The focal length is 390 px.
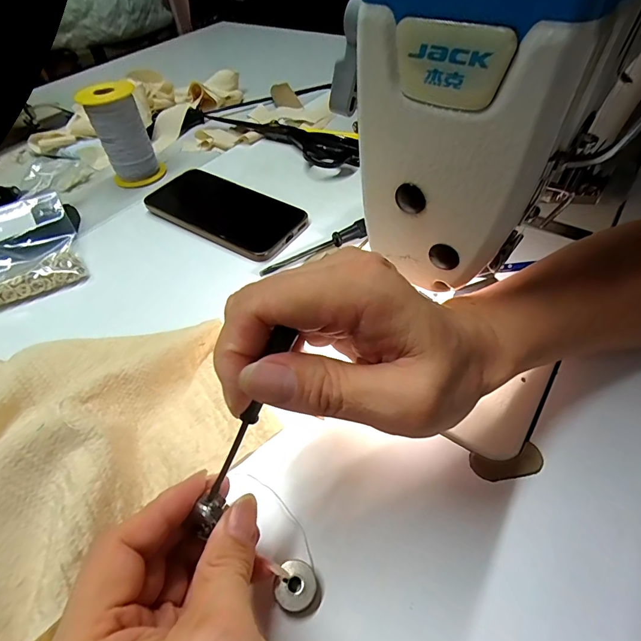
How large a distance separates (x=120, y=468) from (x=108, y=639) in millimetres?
99

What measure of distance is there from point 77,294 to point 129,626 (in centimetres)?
27.7

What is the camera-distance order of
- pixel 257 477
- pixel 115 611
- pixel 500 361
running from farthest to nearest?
pixel 257 477, pixel 500 361, pixel 115 611

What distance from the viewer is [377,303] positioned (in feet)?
0.45

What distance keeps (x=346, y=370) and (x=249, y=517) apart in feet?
0.29

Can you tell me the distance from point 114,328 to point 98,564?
0.708 ft

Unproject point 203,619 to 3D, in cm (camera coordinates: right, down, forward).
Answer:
(-3.9, 10.0, 13.0)

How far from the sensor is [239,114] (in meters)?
0.55

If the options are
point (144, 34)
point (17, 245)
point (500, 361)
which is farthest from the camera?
point (144, 34)

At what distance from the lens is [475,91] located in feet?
0.46

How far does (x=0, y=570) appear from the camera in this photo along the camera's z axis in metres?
0.18

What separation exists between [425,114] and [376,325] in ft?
0.29

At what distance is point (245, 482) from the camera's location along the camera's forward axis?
0.737ft

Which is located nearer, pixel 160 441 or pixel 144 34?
pixel 160 441

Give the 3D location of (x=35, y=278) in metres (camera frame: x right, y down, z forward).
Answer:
(-0.238, -0.035, 0.326)

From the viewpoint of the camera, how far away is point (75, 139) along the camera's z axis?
52.2 centimetres

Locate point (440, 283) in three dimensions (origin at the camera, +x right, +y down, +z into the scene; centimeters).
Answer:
(6.5, -2.0, 21.3)

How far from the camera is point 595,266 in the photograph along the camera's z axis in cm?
22.1

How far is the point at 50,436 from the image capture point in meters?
0.21

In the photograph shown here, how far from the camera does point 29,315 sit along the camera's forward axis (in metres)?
0.32

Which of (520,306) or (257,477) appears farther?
(257,477)

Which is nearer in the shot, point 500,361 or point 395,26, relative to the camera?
point 395,26

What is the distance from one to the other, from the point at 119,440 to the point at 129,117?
1.163 ft
